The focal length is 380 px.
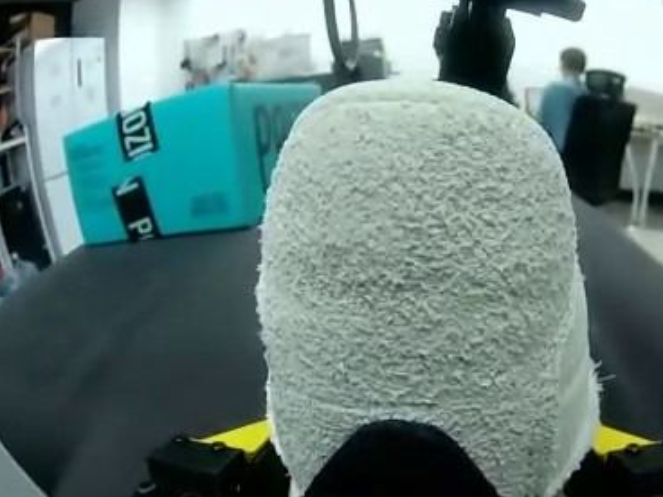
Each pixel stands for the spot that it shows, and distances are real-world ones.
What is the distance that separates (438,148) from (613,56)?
3.57 m

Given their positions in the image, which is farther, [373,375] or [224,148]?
[224,148]

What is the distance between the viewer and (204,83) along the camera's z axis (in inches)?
126.16

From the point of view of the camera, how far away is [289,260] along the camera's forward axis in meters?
0.08

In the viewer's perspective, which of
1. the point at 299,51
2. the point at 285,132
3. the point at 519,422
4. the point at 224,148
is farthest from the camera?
the point at 299,51

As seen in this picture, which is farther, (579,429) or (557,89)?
(557,89)

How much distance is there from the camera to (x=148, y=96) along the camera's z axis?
3184 millimetres

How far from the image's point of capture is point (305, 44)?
2650mm

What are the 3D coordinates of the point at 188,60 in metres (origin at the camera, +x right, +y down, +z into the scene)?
(-1.469, -1.771, 3.163)

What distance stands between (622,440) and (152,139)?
46.4 centimetres

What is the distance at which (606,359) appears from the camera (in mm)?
151

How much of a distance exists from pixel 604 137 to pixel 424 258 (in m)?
2.22

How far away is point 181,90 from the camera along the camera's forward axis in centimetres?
327.4

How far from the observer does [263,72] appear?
2810mm

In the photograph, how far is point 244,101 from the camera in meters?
0.39

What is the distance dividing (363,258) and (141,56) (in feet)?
12.82

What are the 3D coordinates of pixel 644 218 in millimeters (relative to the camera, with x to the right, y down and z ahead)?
(2327, -282, 2168)

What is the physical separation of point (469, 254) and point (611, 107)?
86.09 inches

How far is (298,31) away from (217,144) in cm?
293.2

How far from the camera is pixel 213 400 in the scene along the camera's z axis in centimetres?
17.1

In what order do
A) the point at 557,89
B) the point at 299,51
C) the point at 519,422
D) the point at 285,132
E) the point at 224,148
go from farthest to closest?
1. the point at 299,51
2. the point at 557,89
3. the point at 285,132
4. the point at 224,148
5. the point at 519,422

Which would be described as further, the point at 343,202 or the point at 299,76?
the point at 299,76

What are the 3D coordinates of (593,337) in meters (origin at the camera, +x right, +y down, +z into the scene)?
(0.142, 0.049, 0.169)
